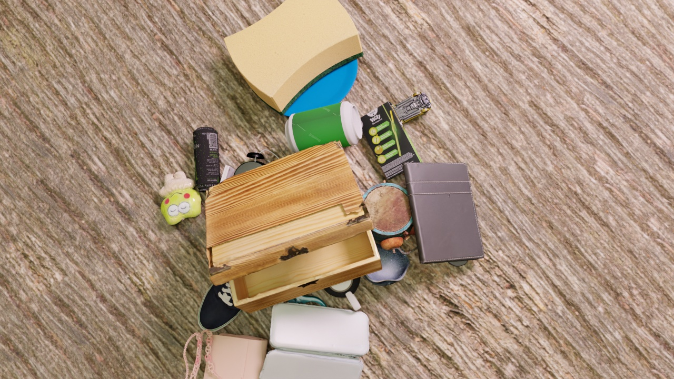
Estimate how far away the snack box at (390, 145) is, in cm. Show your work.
Endpoints: (370, 111), (402, 172)
True size: about 14.8 cm
Size in pixels = sqrt((402 - 370)^2 + (172 - 111)^2) = 69 px
Focal length: about 480 px
Depth = focal length * true size / size in pixels = 480 * 14.8 / 69 = 103.0 cm
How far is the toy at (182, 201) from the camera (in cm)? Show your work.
Endpoints: (177, 171), (177, 223)
True size: about 11.4 cm
Size in pixels = 223 - 171 = 52 px
Depth = focal length * true size / size in pixels = 480 * 11.4 / 52 = 105.2 cm
